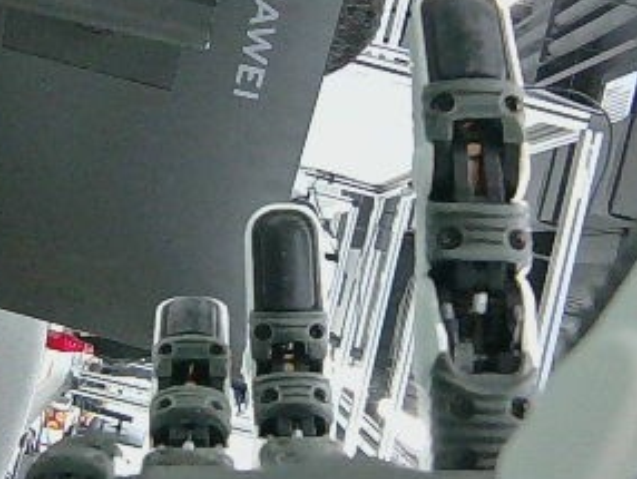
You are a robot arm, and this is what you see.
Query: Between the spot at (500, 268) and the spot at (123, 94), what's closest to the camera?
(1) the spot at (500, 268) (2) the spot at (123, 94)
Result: (1)
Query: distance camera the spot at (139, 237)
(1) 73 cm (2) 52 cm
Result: (1)
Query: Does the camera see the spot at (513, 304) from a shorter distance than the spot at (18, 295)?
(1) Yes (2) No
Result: (1)
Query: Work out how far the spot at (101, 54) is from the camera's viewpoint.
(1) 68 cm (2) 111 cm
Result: (1)
